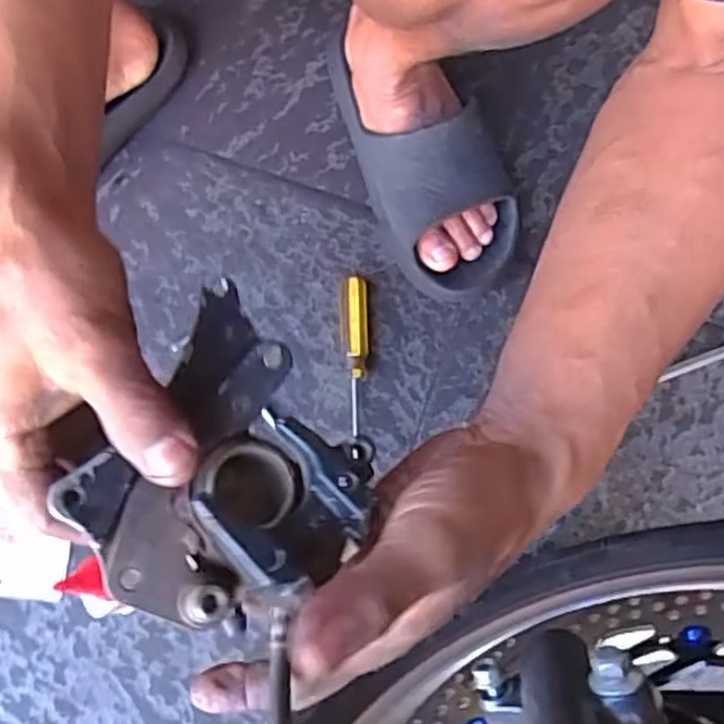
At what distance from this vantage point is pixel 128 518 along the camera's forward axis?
0.271 metres

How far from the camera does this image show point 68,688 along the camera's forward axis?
0.549 metres

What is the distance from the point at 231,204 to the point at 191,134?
78 millimetres

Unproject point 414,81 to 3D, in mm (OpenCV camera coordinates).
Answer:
(41, -223, 585)

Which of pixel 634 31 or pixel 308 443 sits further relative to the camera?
pixel 634 31

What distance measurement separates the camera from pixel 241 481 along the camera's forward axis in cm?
31.2

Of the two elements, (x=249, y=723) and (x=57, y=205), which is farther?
(x=249, y=723)

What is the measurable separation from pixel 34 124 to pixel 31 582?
1.284ft

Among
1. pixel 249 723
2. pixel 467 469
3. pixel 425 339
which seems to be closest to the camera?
pixel 467 469

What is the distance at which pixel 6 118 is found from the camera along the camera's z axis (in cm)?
29.5

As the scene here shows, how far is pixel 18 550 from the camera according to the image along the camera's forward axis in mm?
567

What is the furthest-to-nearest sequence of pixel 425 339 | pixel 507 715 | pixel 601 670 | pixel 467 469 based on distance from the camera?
pixel 425 339 → pixel 507 715 → pixel 601 670 → pixel 467 469

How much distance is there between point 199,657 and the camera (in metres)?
0.557

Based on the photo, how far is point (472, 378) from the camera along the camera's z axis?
24.26 inches

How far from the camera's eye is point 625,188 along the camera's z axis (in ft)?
1.108

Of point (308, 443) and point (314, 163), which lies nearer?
point (308, 443)

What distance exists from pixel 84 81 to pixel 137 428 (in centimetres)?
16.9

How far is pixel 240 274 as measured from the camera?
629 mm

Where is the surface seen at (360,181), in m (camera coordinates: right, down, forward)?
(-0.001, -0.160, 0.657)

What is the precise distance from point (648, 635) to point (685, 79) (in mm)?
286

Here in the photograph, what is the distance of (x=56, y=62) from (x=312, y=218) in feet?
1.110

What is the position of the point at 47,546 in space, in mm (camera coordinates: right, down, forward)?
(-242, 142, 571)

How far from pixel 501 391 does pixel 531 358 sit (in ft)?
0.063
